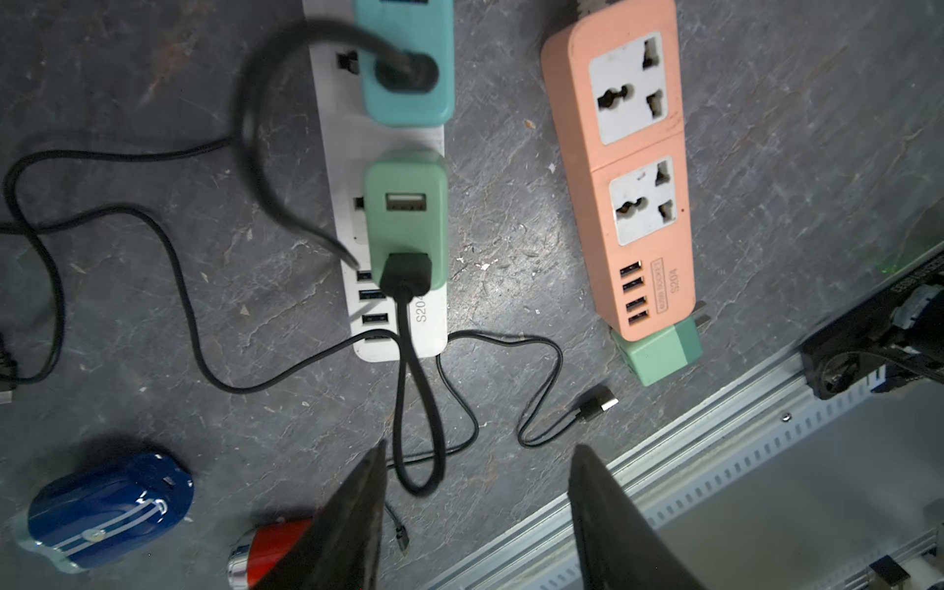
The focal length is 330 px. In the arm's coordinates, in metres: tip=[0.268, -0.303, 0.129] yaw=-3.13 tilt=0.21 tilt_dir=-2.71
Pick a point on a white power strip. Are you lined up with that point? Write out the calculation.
White power strip: pixel (434, 332)
Going straight down, the gripper lands at: (446, 328)
Offset right in the picture ≈ -0.005 m
Offset up in the picture ≈ -0.002 m
Picture right, in the arm's axes = (cos(yaw), sin(yaw)) = (cos(-3.13), sin(-3.13)) = (-1.000, -0.012)
Picture up, in the arm's axes = (-sin(yaw), cos(yaw)) = (0.012, -1.000)
Move = offset right × picture right + offset up × picture up = -0.005 × (-1.000, -0.012) + (-0.002) × (0.012, -1.000) = (0.005, 0.002) m
New position = tip + move = (0.268, -0.303) + (0.005, 0.002) = (0.273, -0.301) m
Length of the move = √(0.005² + 0.002²) = 0.005 m
Lined up (within 0.02 m)? 0.005 < 0.02, so yes
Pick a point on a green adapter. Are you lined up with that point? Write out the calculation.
Green adapter: pixel (406, 224)
Going straight down, the gripper lands at: (446, 328)
Offset right in the picture ≈ -0.014 m
Offset up in the picture ≈ 0.060 m
Picture right, in the arm's axes = (cos(yaw), sin(yaw)) = (cos(-3.13), sin(-3.13)) = (-1.000, -0.012)
Picture up, in the arm's axes = (-sin(yaw), cos(yaw)) = (0.012, -1.000)
Move = offset right × picture right + offset up × picture up = -0.014 × (-1.000, -0.012) + 0.060 × (0.012, -1.000) = (0.015, -0.060) m
New position = tip + move = (0.268, -0.303) + (0.015, -0.060) = (0.283, -0.363) m
Length of the move = √(0.015² + (-0.060)²) = 0.062 m
Lined up (within 0.02 m)? 0.062 ≥ 0.02, so no
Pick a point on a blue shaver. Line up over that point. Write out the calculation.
Blue shaver: pixel (109, 506)
Going straight down, the gripper lands at: (446, 328)
Offset right in the picture ≈ -0.187 m
Offset up in the picture ≈ -0.090 m
Picture right, in the arm's axes = (cos(yaw), sin(yaw)) = (cos(-3.13), sin(-3.13)) = (-1.000, -0.012)
Picture up, in the arm's axes = (-sin(yaw), cos(yaw)) = (0.012, -1.000)
Move = offset right × picture right + offset up × picture up = -0.187 × (-1.000, -0.012) + (-0.090) × (0.012, -1.000) = (0.186, 0.092) m
New position = tip + move = (0.268, -0.303) + (0.186, 0.092) = (0.454, -0.211) m
Length of the move = √(0.186² + 0.092²) = 0.208 m
Lined up to begin with (within 0.02 m)? 0.208 ≥ 0.02, so no
